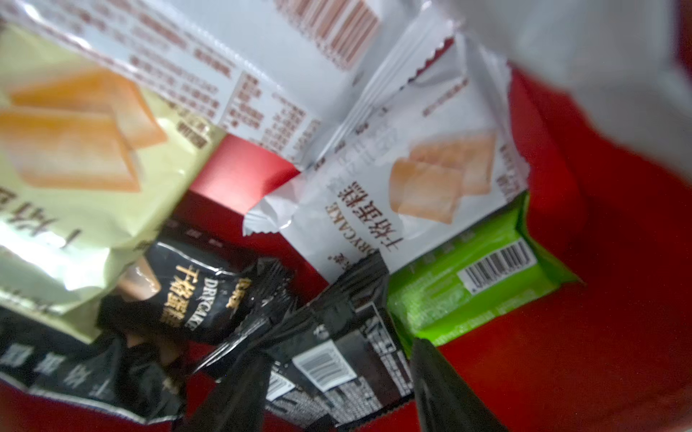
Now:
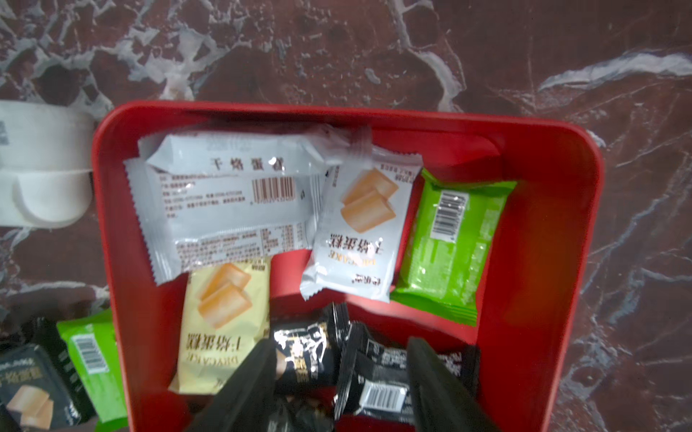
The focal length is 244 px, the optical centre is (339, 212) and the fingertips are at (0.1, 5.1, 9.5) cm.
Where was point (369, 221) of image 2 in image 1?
[416, 205]
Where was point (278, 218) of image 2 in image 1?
[291, 81]
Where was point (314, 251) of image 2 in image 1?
[307, 182]
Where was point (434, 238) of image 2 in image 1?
[458, 277]
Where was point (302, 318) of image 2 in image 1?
[218, 252]
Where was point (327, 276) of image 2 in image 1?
[299, 228]
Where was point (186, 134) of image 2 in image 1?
out of view
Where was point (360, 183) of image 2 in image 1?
[458, 145]
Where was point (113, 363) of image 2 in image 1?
out of view
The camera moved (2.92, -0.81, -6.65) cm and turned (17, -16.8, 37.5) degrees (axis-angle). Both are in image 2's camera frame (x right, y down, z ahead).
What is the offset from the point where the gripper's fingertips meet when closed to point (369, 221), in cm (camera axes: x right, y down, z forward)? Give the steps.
In image 1: (416, 205)
Lens distortion: small
Corrected for the turn = (416, 205) rotated by (-17, 16.8, -37.5) degrees = (501, 200)
Disparity in x = 501 − 369 = 132 px
Pixels from centre = 501 − 339 = 162 px
Depth = (focal length × move right − pixels from centre × move ahead) / disparity = (244 × 2.92 − 162 × (-6.65)) / 132 = (712.48 − (-1077.3)) / 132 = 1789.78 / 132 = 13.6 cm
Right of the camera = (x − centre x) × depth / focal length = (369 − 339) × 13.6 / 244 = 1.7 cm
Down from the camera = (y − centre y) × depth / focal length = (221 − 212) × 13.6 / 244 = 0.5 cm
From the fingertips = (right, down, depth) − fingertips = (1.7, 0.5, 13.6) − (0.1, 5.1, 9.5) = (1.6, -4.6, 4.1) cm
If I closed now, would that point be between the fingertips? no
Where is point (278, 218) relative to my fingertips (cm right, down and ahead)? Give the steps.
In image 1: (291, 81)
Lens distortion: small
Corrected for the turn = (291, 81) rotated by (-17, 16.8, -37.5) degrees = (321, 190)
Disparity in x = 321 − 278 = 43 px
Pixels from centre = 321 − 339 = -18 px
Depth = (focal length × move right − pixels from centre × move ahead) / disparity = (244 × 2.92 − (-18) × (-6.65)) / 43 = (712.48 − 119.7) / 43 = 592.78 / 43 = 13.8 cm
Right of the camera = (x − centre x) × depth / focal length = (278 − 339) × 13.8 / 244 = -3.5 cm
Down from the camera = (y − centre y) × depth / focal length = (218 − 212) × 13.8 / 244 = 0.3 cm
From the fingertips = (right, down, depth) − fingertips = (-3.5, 0.3, 13.8) − (0.1, 5.1, 9.5) = (-3.6, -4.8, 4.3) cm
If I closed now, would that point be between the fingertips? no
